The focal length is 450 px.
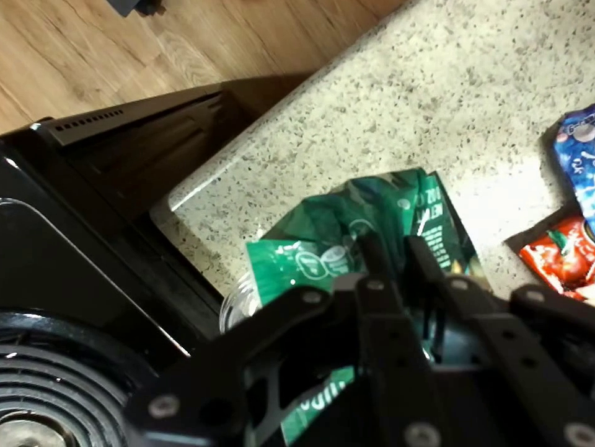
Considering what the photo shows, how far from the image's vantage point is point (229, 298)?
29.0 centimetres

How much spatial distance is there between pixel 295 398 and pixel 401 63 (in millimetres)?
272

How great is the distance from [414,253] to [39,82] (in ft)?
4.01

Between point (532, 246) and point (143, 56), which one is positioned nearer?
point (532, 246)

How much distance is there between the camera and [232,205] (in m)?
0.36

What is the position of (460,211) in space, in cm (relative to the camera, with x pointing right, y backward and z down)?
(13.0, -35.7, -1.0)

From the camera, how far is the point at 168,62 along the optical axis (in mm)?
1118

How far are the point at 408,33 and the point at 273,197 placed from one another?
0.504ft

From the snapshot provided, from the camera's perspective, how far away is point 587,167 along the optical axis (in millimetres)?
322

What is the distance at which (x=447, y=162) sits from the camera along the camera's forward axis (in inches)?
13.60

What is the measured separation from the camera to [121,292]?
298 millimetres

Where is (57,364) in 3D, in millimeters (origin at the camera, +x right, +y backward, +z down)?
(-168, -325, 99)

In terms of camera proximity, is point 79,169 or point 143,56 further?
point 143,56

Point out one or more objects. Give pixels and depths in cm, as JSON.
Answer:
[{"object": "stove", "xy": [36, 266], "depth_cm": 30.0}]

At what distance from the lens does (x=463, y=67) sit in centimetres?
32.5

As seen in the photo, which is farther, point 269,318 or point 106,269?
point 106,269

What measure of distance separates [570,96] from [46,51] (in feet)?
3.77

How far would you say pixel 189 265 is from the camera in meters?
0.36
